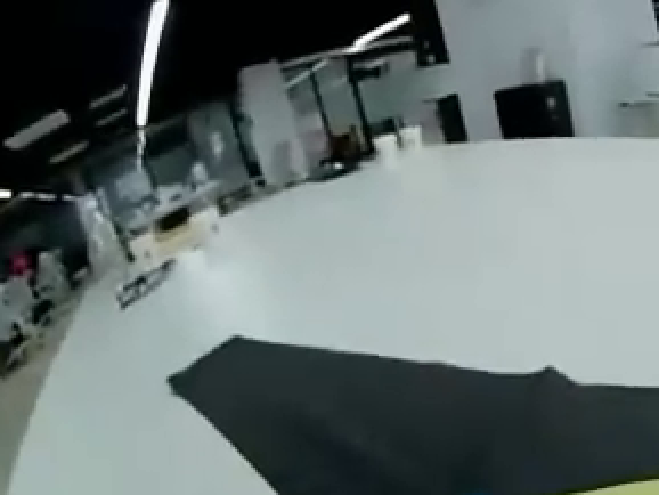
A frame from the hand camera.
> So how far away from us is the spot at <208, 172> in this picture in cm? Tell me briefly.
Close to 615.6 cm.
> So how far away from us is the spot at <475, 471> in this picture in cm? Tell me briefly.
Close to 19.5 cm.
> So how far away from us is the spot at <176, 363> in this picture in cm? Tell me briefly.
Close to 48.1 cm.
> So how far away from us is the spot at <124, 459> in this picture in cm? Tell me briefly.
Close to 33.5 cm.
> So how far away from us is the spot at <119, 110> in this picture in cm? Tell me briefly.
Close to 593.0 cm.
> So how far away from us is the spot at <265, 140> in this picture in cm? Tell me briefly.
Close to 636.4 cm.
> What is the direct line distance between the spot at <475, 471> and the spot at <176, 363> in cm? Tell me briefly.
roughly 36.6 cm
